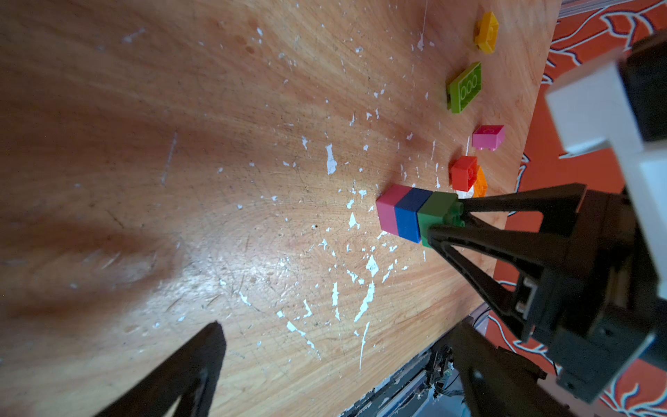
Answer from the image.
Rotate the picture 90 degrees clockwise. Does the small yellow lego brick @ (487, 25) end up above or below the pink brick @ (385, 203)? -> below
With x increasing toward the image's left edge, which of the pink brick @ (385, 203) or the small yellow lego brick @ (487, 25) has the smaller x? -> the small yellow lego brick
